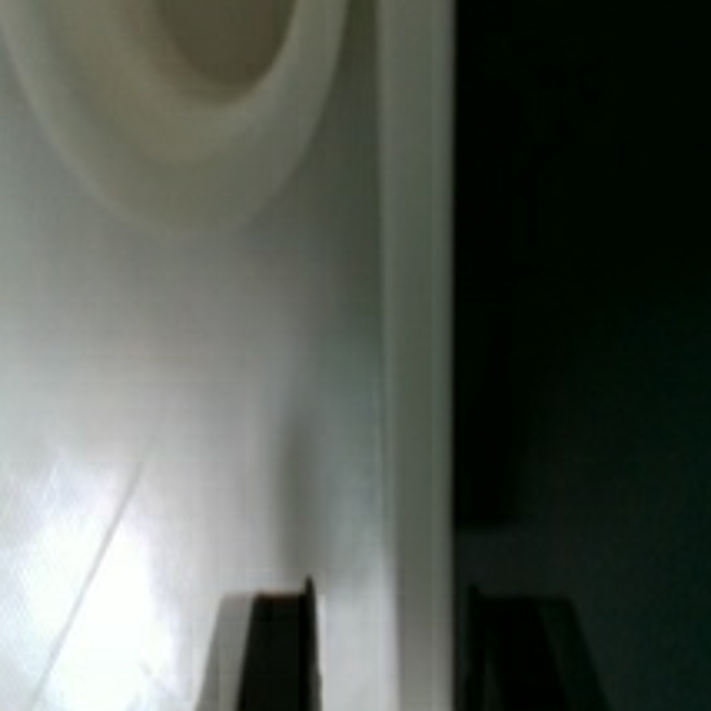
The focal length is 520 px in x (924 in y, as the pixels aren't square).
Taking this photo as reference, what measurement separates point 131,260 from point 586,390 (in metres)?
0.078

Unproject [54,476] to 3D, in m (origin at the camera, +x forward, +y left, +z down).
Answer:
(0.094, 0.053, 0.012)

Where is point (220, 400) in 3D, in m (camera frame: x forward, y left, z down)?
(0.084, 0.022, 0.004)

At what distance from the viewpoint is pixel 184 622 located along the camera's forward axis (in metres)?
0.100

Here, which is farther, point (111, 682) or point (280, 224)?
point (111, 682)

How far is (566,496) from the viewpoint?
96mm

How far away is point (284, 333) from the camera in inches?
3.15

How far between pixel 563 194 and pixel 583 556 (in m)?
0.039

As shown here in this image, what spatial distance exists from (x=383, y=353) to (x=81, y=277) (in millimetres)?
50

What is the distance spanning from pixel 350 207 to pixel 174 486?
44 mm

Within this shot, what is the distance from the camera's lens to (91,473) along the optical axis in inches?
3.69

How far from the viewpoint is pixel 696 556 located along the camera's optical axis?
0.324 feet

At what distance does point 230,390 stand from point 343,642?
3.2 cm

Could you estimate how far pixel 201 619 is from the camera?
10.0 centimetres

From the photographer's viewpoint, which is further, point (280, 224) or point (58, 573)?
point (58, 573)

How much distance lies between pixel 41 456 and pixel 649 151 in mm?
106

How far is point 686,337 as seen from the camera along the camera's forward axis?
0.090 metres

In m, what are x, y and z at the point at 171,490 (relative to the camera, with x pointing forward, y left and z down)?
(0.094, 0.033, 0.014)

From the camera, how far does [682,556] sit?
3.89 inches

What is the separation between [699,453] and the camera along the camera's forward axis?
0.310 ft
